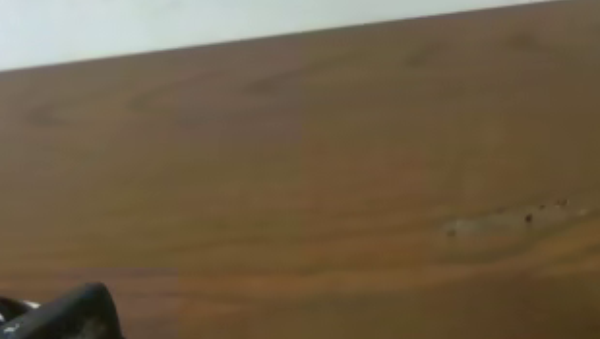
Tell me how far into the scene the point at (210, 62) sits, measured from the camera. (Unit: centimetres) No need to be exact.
60 centimetres.

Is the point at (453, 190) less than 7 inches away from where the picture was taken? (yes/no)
No.

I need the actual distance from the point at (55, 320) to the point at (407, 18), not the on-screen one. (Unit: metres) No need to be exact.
0.55 metres.

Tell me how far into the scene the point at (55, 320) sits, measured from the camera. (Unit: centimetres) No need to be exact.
9 centimetres.

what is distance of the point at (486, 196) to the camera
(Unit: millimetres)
361 millimetres.

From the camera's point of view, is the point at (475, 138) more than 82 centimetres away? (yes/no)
No.

